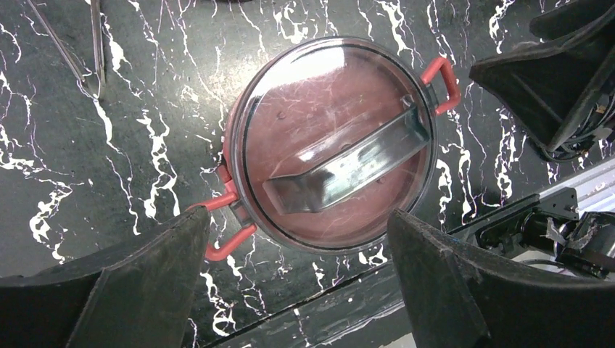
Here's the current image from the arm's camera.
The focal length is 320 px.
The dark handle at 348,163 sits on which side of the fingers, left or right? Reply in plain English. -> The dark handle at 348,163 is positioned to the gripper's right.
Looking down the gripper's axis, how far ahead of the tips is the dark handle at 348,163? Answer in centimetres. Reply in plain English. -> In the gripper's forward direction, the gap from the tips to the dark handle at 348,163 measures 3.3 centimeters.
